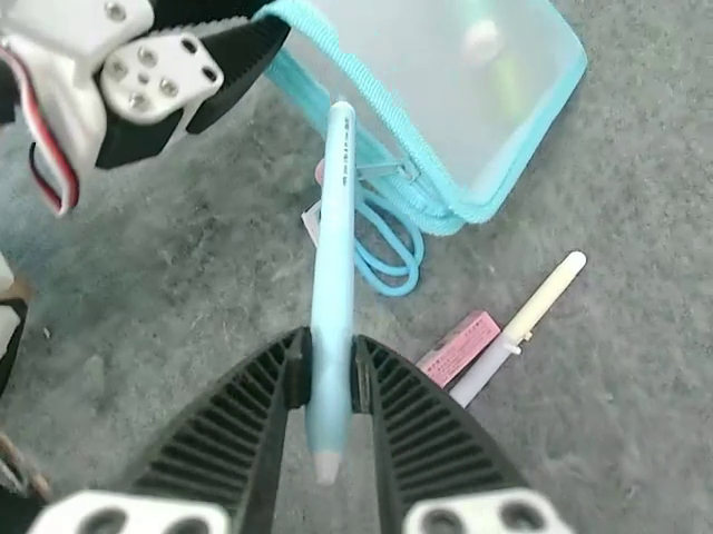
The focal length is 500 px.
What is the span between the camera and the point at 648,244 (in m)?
0.32

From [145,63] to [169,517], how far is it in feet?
0.43

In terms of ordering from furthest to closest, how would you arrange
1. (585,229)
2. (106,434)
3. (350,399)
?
(585,229)
(106,434)
(350,399)

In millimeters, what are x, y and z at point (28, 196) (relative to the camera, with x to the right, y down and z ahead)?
(-184, -39, 274)

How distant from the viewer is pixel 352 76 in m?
0.20

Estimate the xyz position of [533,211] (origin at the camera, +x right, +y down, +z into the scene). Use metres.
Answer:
(0.103, -0.035, 0.311)

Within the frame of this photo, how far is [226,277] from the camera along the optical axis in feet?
0.93

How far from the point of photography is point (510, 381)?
0.30 meters

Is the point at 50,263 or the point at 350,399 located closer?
the point at 350,399

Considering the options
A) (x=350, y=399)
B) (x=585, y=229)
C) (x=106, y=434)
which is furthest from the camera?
(x=585, y=229)

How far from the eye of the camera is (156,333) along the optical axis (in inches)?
10.77

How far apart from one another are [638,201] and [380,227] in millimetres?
168

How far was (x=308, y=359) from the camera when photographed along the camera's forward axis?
0.13 m

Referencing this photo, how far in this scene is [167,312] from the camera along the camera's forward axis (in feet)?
0.91

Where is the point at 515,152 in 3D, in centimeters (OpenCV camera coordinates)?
(7.7, -6.0, 26.2)

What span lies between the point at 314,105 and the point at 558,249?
0.582ft

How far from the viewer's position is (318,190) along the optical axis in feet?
0.97

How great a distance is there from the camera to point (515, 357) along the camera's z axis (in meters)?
0.30

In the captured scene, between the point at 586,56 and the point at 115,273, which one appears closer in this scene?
the point at 115,273

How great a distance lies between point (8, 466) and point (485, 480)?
0.27m

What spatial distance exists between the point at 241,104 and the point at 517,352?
21.8 cm

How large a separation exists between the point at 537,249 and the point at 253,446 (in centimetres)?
25.6

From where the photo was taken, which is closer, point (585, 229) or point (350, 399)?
point (350, 399)
